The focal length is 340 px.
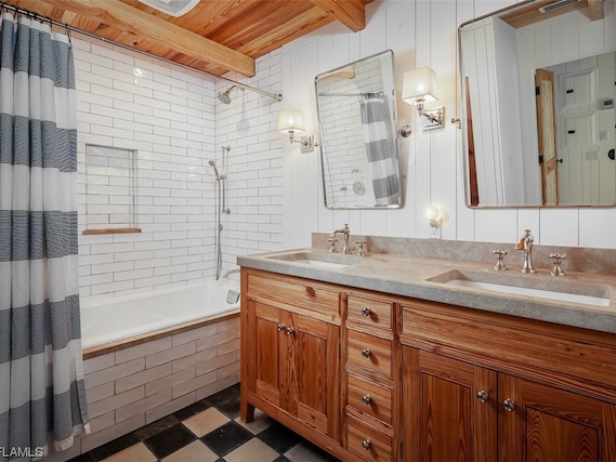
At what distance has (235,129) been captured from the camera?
3108mm

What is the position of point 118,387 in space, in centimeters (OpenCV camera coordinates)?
(-104, 86, 189)

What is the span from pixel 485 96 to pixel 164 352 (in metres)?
2.26

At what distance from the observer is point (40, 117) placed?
1.65 metres

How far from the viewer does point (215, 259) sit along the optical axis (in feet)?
11.2

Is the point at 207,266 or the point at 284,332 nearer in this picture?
the point at 284,332

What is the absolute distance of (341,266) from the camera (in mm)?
1970

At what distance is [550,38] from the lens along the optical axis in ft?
4.69

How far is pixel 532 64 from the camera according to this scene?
1486 millimetres

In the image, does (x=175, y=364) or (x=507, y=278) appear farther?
(x=175, y=364)

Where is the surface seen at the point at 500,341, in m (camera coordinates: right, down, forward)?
(0.61, 0.35, 1.05)

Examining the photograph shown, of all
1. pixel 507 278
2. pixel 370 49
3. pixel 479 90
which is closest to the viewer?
pixel 507 278

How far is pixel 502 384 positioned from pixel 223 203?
2.73 m

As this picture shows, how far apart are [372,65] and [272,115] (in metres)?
0.97

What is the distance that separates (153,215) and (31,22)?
1.58m

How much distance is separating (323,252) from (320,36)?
4.99 feet

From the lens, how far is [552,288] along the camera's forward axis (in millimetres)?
1254

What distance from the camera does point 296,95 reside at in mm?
2527

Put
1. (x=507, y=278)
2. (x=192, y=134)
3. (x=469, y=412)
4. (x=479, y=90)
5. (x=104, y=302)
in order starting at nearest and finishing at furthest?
(x=469, y=412) < (x=507, y=278) < (x=479, y=90) < (x=104, y=302) < (x=192, y=134)

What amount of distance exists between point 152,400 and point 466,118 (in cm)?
234

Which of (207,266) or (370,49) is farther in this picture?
(207,266)

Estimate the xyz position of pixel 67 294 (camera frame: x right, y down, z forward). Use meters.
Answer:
(-1.19, 0.32, 1.71)

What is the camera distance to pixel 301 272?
5.31 ft
